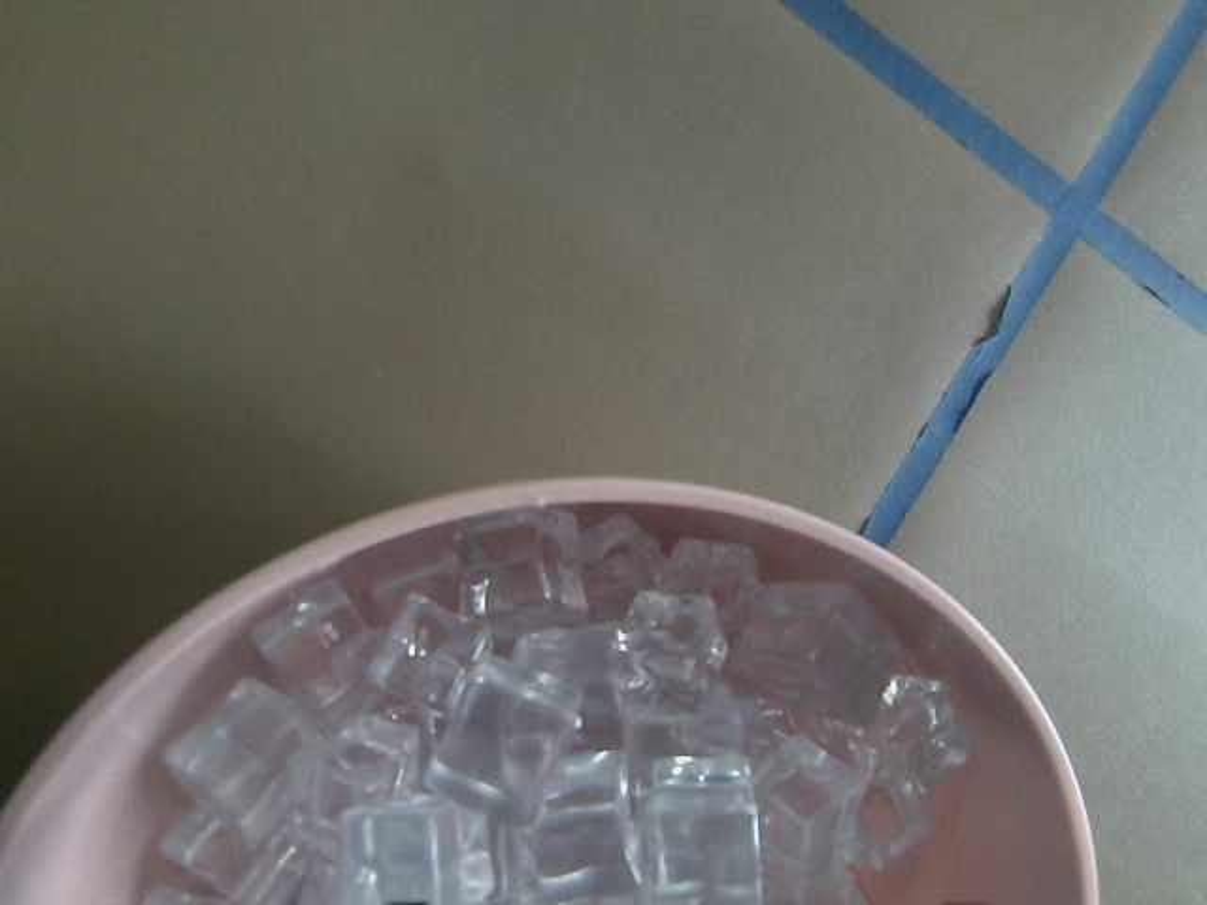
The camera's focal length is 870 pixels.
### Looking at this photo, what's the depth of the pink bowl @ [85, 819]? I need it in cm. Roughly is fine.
16 centimeters

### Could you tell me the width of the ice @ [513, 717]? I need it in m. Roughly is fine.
0.02 meters

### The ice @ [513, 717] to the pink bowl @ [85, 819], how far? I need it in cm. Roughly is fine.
8 centimeters

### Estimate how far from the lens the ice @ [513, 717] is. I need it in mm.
168 millimeters

